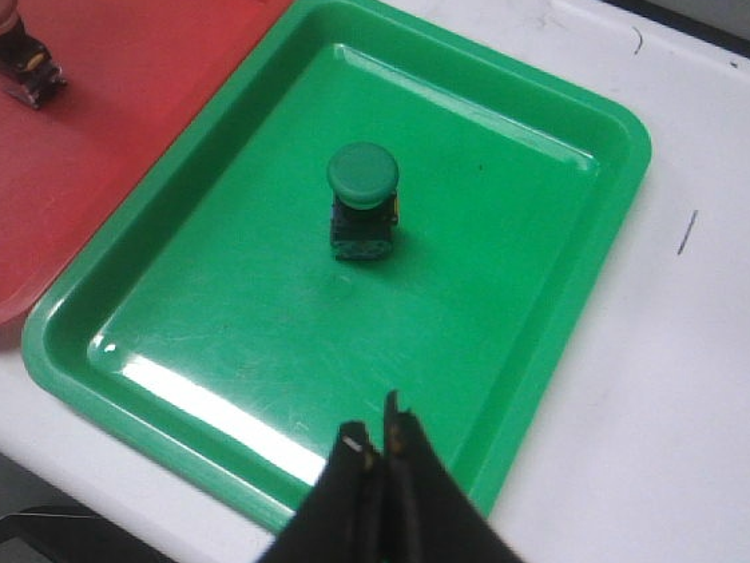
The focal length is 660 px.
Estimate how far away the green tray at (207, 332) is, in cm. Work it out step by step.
Physical size ≈ 25.5 cm
Edges: (144, 179), (553, 366)
Apparent size = √((553 - 144)² + (366 - 179)²) = 450 px
Depth = focal length · physical size / apparent size = 660 · 25.5 / 450 = 37.4 cm
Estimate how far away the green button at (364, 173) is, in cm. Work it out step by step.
Physical size ≈ 3.6 cm
Edges: (337, 194), (390, 153)
Apparent size = √((390 - 337)² + (194 - 153)²) = 67 px
Depth = focal length · physical size / apparent size = 660 · 3.6 / 67 = 35.5 cm
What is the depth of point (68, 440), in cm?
34.6
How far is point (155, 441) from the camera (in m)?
0.328
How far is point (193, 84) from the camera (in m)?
0.452
